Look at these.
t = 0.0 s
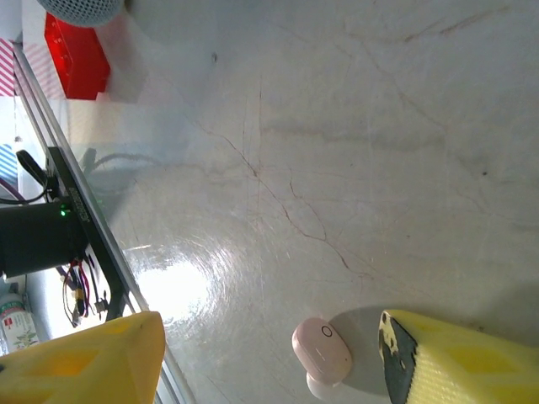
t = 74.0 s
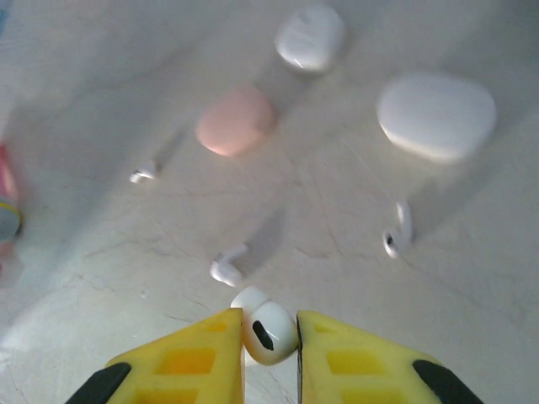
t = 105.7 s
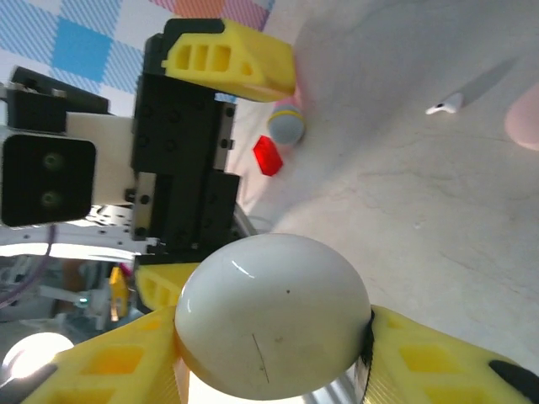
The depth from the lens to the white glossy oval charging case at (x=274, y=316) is 71 millimeters.
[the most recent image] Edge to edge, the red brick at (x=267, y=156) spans 36 millimeters.
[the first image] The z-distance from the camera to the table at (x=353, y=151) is 100 millimeters.
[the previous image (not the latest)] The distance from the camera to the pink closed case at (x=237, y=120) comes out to 239 millimeters.
